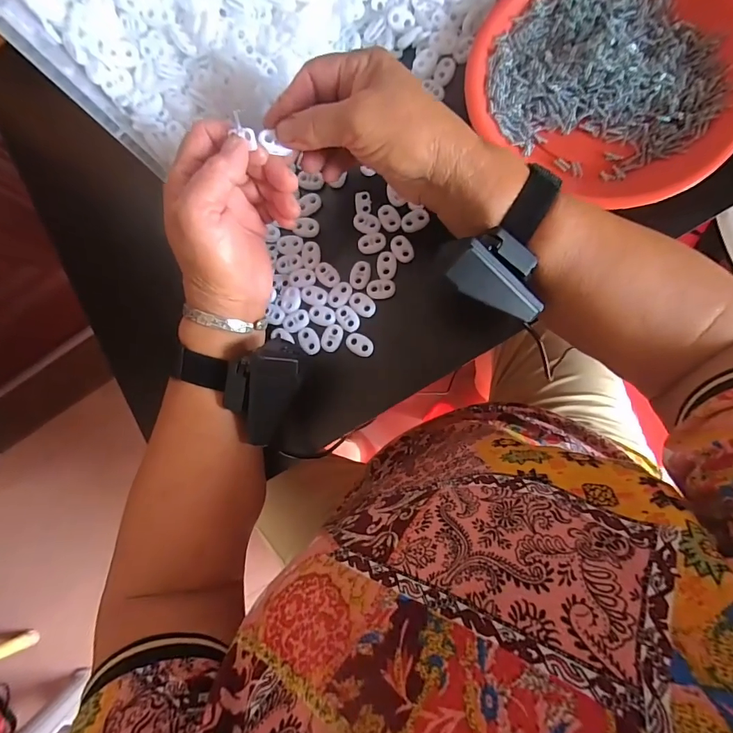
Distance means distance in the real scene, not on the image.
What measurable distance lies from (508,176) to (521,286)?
64 mm

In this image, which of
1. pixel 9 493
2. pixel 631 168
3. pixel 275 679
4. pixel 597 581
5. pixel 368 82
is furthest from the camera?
pixel 9 493

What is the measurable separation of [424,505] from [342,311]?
0.162 metres

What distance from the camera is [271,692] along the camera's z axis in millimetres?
192

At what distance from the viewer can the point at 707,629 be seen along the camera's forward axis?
14.5 cm

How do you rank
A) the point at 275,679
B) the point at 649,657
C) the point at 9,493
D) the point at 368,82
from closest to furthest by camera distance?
the point at 649,657 → the point at 275,679 → the point at 368,82 → the point at 9,493

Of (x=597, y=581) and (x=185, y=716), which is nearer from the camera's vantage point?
(x=597, y=581)

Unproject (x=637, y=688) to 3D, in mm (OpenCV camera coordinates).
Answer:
(90, 107, 138)

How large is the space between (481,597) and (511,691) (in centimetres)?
3.7

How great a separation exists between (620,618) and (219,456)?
232mm

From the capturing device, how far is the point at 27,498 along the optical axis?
4.160ft

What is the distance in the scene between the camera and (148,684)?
0.721 ft

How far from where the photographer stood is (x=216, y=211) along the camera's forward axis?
0.796 ft

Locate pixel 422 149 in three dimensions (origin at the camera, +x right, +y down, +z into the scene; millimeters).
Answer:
(32, -125, 239)

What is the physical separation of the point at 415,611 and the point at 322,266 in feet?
0.821

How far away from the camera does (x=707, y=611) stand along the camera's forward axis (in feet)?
0.486

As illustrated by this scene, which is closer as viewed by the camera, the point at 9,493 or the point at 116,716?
the point at 116,716

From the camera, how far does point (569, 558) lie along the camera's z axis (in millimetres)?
178

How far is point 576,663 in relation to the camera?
0.510ft

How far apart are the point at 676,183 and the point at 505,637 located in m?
0.307

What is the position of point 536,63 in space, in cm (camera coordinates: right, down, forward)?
(12.9, -22.9, 31.4)

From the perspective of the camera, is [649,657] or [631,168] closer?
[649,657]

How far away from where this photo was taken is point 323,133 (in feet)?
0.810
